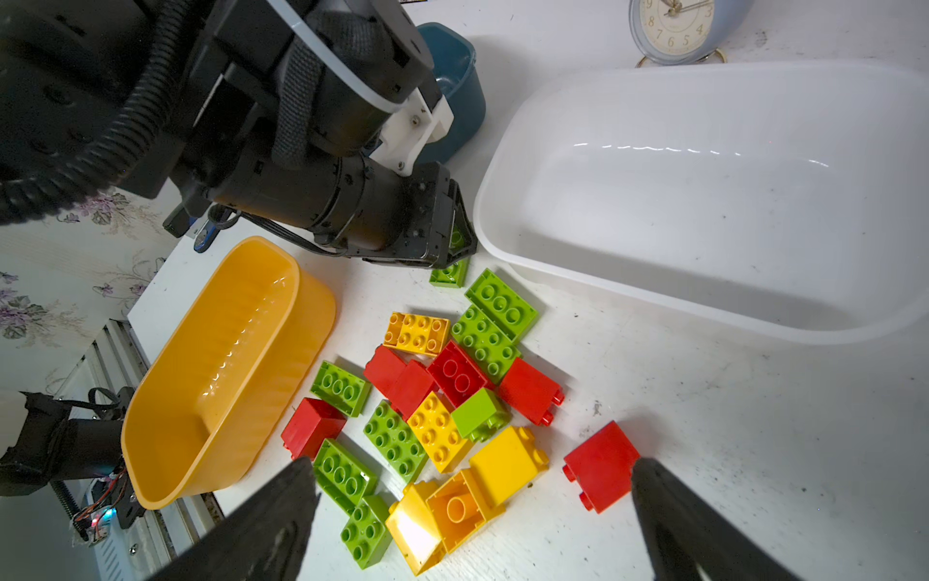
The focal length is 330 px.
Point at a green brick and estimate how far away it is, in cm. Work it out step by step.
Location: (388, 432)
Opposite edges: (373, 414), (420, 471)
Span in the image = √((420 - 373)² + (471 - 414)²) = 74 px
True span ≈ 6.4 cm
Distance = focal length · true span / span in the image = 330 · 6.4 / 74 = 28.5 cm
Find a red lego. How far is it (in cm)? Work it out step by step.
Location: (598, 465)
Opposite edges: (580, 486), (633, 446)
Span in the image = √((633 - 580)² + (486 - 446)²) = 66 px
True span ≈ 3.7 cm
Distance = focal length · true span / span in the image = 330 · 3.7 / 66 = 18.5 cm
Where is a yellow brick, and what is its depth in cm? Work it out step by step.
Location: (511, 461)
Opposite edges: (481, 484), (534, 442)
Span in the image = √((534 - 481)² + (484 - 442)²) = 68 px
True span ≈ 4.3 cm
Distance = focal length · true span / span in the image = 330 · 4.3 / 68 = 20.9 cm
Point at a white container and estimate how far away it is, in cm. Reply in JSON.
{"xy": [721, 192], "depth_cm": 24.7}
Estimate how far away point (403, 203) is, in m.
0.228
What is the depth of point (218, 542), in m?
0.062
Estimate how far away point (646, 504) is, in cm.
8.6
